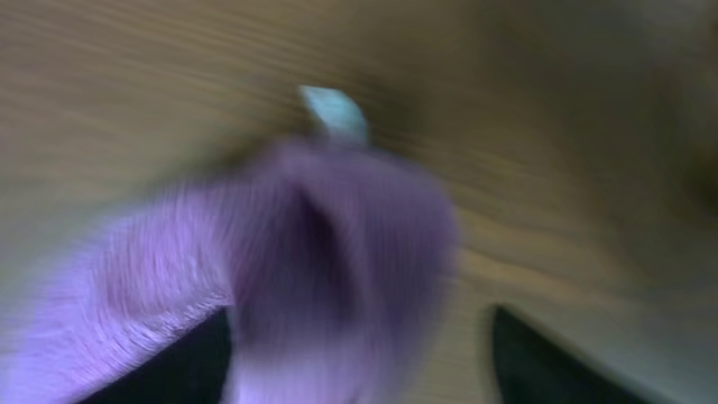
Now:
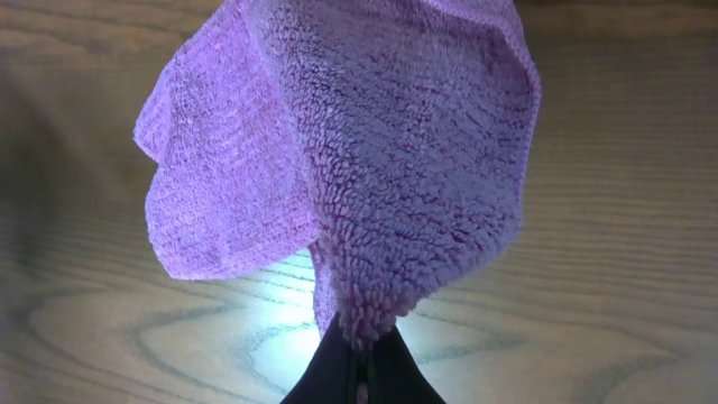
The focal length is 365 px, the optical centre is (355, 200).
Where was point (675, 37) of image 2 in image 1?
[582, 307]
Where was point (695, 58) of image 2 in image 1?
[591, 325]
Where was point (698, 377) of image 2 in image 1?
out of view
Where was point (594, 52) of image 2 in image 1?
[531, 307]
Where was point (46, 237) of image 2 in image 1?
out of view
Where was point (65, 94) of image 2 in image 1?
out of view
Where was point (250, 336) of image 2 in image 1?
out of view
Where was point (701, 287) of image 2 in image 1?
out of view
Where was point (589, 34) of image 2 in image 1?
[530, 292]
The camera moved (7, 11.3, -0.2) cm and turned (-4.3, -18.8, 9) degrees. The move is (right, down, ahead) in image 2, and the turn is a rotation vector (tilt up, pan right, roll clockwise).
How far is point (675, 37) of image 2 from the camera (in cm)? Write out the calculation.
Match in image 1: (582, 307)
Lens distortion: small
Without the rotation = (582, 307) rotated by (4.3, 18.8, -9) degrees = (812, 249)
Parallax in y = 249 - 37 = 212 px
Pixels from centre = 249 - 200 = 49 px
Depth = (focal length × move down - pixels from centre × move ahead) / parallax = (365 × 11.3 - 49 × (-0.2)) / 212 = (4124.5 - (-9.8)) / 212 = 4134.3 / 212 = 19.5 cm
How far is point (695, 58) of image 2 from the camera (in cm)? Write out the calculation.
Match in image 1: (591, 325)
Lens distortion: small
Without the rotation = (591, 325) rotated by (4.3, 18.8, -9) degrees = (830, 272)
Parallax in y = 272 - 58 = 214 px
Pixels from centre = 272 - 200 = 72 px
Depth = (focal length × move down - pixels from centre × move ahead) / parallax = (365 × 11.3 - 72 × (-0.2)) / 214 = (4124.5 - (-14.4)) / 214 = 4138.9 / 214 = 19.3 cm
